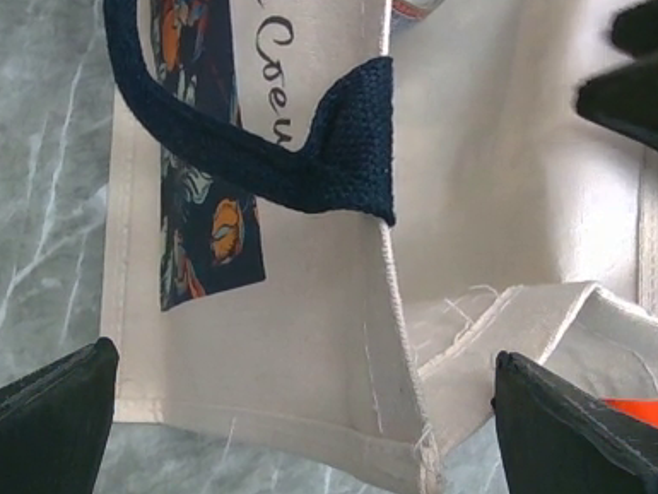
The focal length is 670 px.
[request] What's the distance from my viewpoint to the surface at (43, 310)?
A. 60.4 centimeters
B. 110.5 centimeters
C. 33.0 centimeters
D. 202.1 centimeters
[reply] C
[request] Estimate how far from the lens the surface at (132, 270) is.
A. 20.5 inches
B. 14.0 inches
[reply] B
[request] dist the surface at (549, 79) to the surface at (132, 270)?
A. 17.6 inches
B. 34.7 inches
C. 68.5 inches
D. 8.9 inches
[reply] D
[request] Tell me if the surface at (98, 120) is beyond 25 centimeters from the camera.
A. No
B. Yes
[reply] B
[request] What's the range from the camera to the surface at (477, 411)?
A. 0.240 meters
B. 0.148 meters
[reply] B
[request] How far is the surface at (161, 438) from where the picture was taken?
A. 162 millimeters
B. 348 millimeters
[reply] B
